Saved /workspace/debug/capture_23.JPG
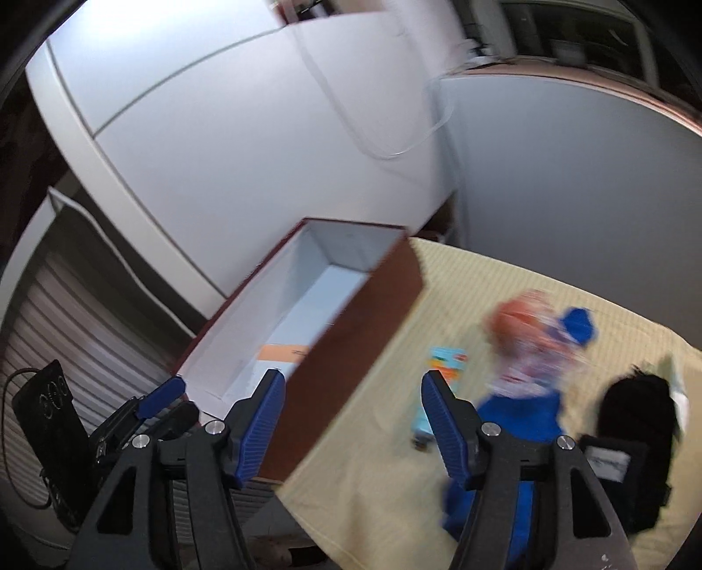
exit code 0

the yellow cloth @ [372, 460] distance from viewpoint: 23.4cm
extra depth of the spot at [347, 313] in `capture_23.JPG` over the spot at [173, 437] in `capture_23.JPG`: 10.8cm
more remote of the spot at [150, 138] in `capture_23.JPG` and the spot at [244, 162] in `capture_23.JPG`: the spot at [244, 162] in `capture_23.JPG`
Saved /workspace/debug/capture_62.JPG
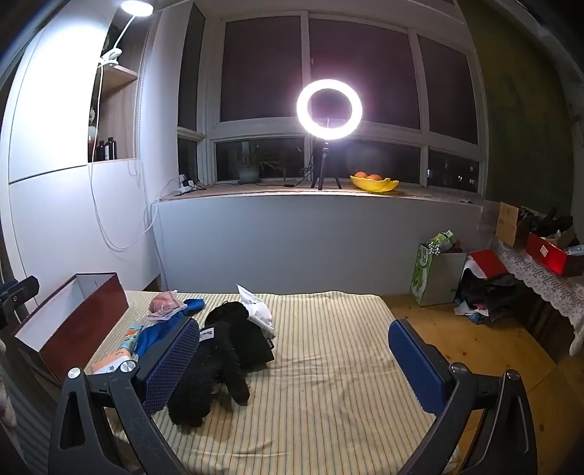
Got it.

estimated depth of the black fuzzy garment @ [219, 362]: 27.8cm
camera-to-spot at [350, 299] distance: 49.4cm
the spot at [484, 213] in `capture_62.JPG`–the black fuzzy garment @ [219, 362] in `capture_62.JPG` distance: 112.9cm
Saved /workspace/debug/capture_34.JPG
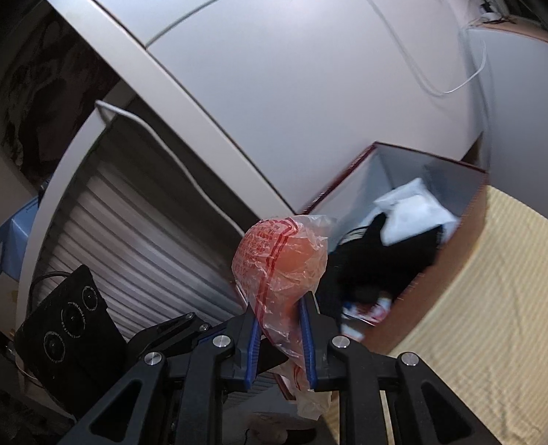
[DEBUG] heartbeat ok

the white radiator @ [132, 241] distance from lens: 40.1cm
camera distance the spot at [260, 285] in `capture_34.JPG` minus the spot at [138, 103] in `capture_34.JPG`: -12.7cm
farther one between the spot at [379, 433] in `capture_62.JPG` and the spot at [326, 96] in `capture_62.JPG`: the spot at [326, 96] in `capture_62.JPG`
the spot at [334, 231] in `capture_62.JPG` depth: 81.4cm
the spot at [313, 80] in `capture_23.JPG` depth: 29.7cm
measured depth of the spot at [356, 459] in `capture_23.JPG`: 24.1cm
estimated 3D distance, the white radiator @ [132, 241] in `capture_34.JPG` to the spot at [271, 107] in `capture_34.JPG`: 37.0cm
